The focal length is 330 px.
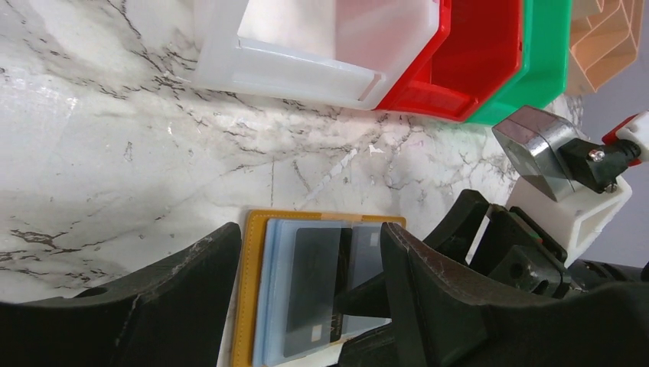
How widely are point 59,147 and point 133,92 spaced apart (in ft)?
0.13

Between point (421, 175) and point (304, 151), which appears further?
point (421, 175)

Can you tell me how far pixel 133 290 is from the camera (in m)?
0.07

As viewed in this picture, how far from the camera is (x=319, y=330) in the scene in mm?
237

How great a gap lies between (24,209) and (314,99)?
14.7 centimetres

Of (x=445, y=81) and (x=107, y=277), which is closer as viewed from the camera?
(x=107, y=277)

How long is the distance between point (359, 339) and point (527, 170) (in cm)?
13.6

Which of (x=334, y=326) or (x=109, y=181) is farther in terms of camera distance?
(x=334, y=326)

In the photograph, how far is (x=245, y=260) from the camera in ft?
0.66

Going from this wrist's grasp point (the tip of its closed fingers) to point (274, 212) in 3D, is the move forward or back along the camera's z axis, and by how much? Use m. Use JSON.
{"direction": "forward", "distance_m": 0.064}

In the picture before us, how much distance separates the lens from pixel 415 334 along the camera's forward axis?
9.5 centimetres

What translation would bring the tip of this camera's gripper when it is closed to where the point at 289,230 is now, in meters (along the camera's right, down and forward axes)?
(-0.018, 0.009, 0.068)

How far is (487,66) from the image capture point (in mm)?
275

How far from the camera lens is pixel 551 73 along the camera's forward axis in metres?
0.34

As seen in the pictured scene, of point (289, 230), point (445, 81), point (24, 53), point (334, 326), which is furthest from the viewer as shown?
point (445, 81)

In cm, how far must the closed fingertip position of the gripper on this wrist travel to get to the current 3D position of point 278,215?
7.0

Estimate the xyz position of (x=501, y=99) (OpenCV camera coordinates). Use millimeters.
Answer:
(183, -92, 345)

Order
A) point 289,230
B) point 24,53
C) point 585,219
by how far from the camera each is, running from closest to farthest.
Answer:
point 24,53
point 585,219
point 289,230

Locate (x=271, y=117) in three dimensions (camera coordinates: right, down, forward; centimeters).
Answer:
(-3.6, -4.5, 21.1)

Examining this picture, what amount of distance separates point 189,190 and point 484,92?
0.24 meters

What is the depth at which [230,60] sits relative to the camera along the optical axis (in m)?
0.15

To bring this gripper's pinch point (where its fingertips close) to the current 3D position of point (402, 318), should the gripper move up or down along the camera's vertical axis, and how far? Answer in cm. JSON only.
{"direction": "down", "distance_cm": 2.5}

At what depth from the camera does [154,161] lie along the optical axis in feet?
0.55

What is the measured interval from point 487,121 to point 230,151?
0.25m

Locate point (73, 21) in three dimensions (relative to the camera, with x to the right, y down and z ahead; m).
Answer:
(-0.112, -0.073, 0.144)

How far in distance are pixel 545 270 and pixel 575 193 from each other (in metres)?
0.05

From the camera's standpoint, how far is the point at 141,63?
0.532 ft
